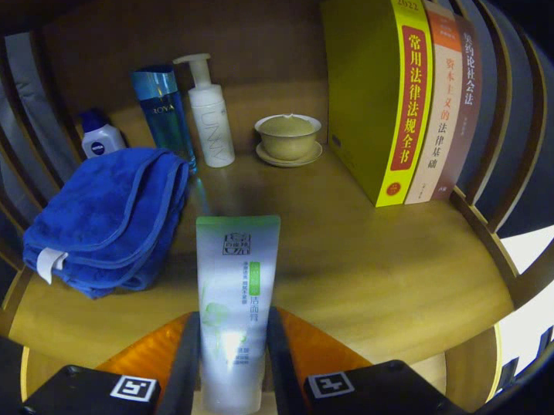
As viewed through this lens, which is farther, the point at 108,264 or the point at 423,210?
the point at 423,210

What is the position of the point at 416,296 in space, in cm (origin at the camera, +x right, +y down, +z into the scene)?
(11.2, 7.7, 15.9)

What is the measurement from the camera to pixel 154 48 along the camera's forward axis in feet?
0.770

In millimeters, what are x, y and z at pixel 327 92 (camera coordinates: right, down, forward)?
(79, -188, 317)

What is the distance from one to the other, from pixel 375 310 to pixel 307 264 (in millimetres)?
70

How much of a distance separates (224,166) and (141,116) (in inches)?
6.18

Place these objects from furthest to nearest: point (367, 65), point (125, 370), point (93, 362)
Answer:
point (367, 65), point (93, 362), point (125, 370)

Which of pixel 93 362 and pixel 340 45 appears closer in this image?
pixel 93 362

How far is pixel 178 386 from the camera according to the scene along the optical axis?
0.057 metres

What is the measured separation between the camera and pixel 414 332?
0.447 feet

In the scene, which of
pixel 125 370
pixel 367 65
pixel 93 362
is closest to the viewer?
pixel 125 370

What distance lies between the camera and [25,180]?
19.6cm

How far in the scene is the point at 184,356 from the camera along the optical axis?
79mm

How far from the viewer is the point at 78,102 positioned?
260 mm

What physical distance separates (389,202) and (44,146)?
46.4 centimetres

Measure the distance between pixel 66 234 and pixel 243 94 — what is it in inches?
11.43

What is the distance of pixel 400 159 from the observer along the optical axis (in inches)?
8.27

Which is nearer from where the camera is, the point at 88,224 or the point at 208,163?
the point at 88,224

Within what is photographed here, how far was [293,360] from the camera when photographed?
7.9 centimetres

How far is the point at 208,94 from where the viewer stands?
262 mm

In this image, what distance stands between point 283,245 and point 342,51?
0.254 metres

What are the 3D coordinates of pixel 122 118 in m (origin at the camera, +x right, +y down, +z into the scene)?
(-0.226, -0.158, 0.299)

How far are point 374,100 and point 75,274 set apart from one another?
32.8cm
